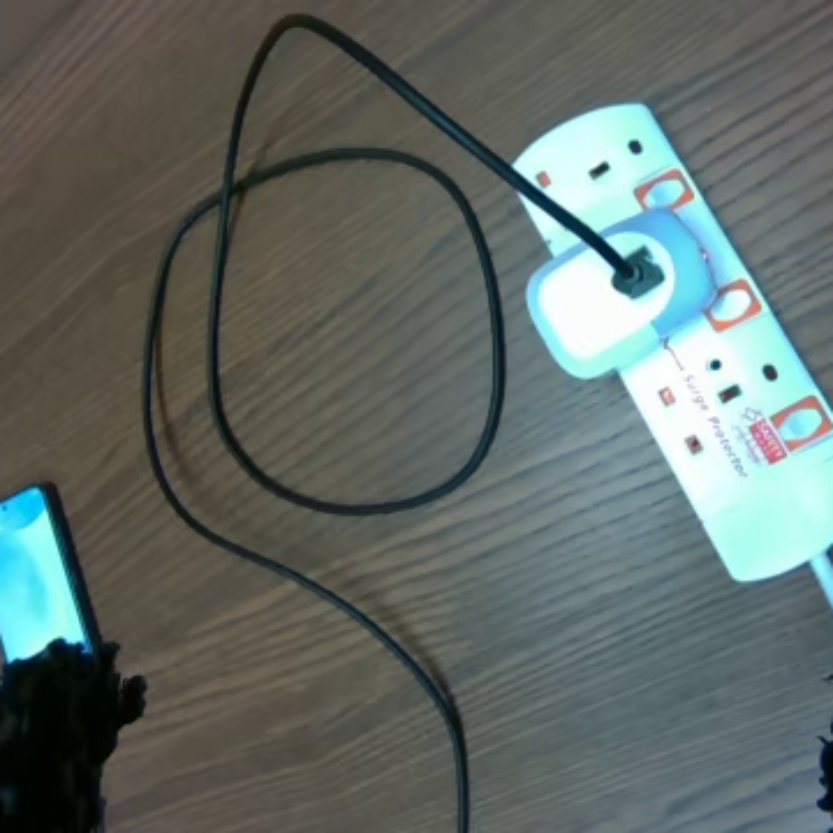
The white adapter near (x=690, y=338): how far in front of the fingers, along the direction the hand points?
219 mm in the pointing direction.
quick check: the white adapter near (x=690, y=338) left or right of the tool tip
right
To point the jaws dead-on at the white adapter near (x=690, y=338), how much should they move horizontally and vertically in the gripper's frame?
Move the gripper 84 mm to the right and 28 mm down.
